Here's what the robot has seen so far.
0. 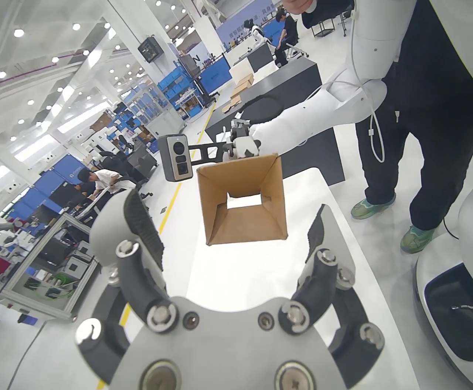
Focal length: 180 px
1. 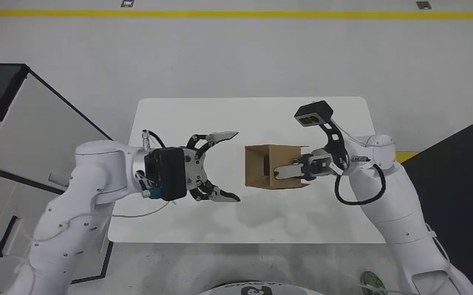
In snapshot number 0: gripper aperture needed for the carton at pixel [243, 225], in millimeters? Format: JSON {"result_mm": 78}
